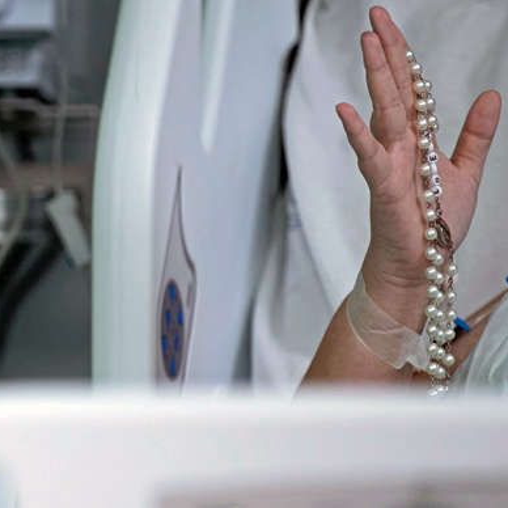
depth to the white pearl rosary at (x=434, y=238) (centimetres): 50
